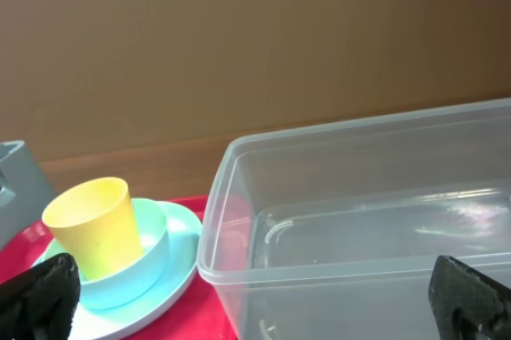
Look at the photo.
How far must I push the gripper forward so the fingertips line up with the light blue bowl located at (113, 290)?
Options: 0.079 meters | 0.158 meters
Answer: 0.158 meters
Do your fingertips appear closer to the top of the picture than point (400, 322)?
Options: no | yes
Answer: yes
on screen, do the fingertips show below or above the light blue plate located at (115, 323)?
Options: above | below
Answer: above
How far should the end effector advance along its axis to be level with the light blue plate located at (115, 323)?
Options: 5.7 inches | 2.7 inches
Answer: 5.7 inches
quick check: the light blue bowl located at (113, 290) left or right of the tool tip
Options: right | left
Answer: left
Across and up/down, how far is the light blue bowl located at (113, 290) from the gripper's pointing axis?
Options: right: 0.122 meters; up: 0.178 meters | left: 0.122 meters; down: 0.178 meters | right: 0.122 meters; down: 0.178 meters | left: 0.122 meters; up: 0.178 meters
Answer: left: 0.122 meters; down: 0.178 meters
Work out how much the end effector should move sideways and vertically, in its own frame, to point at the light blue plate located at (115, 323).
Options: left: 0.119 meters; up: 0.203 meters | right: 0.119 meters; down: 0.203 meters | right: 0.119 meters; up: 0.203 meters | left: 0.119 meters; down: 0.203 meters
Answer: left: 0.119 meters; down: 0.203 meters
